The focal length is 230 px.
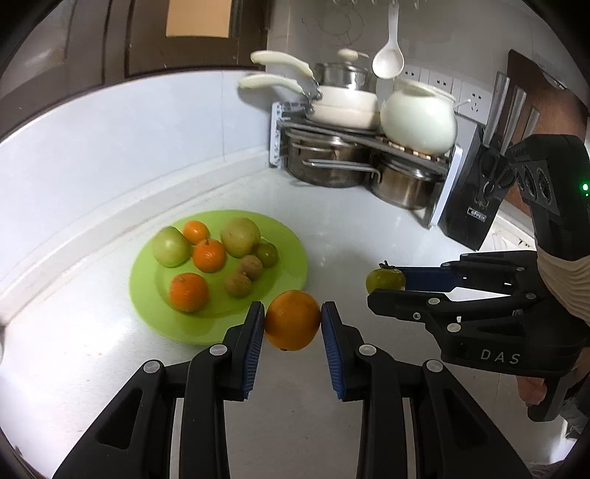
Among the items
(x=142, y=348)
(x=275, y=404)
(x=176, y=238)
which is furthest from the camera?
(x=176, y=238)

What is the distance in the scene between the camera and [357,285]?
26.9cm

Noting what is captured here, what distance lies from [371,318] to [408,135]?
0.308 meters

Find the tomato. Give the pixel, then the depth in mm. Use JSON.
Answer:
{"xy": [384, 280], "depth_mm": 148}

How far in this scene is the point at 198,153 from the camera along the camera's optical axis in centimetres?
38.7

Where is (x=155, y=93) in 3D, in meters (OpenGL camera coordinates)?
(-0.223, 0.254, -0.250)

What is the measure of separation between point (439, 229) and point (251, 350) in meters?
0.451

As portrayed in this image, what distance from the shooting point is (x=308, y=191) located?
1.501 ft

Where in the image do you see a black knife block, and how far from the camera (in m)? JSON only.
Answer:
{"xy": [476, 206], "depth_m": 0.312}

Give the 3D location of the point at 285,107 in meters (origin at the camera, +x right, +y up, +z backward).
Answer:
(-0.017, 0.327, -0.447)

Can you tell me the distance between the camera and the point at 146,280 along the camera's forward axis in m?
0.226

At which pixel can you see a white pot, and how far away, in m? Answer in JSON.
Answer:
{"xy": [419, 118], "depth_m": 0.287}

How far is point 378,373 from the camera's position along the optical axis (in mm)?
64

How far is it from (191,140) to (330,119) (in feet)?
0.903

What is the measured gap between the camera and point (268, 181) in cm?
48.6

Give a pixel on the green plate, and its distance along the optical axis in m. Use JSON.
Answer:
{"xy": [291, 243], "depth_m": 0.292}

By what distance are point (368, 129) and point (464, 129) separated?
0.266 metres

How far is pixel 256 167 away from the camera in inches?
20.17

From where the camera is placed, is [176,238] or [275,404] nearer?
[275,404]

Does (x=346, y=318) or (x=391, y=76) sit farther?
(x=391, y=76)

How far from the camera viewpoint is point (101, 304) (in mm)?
206
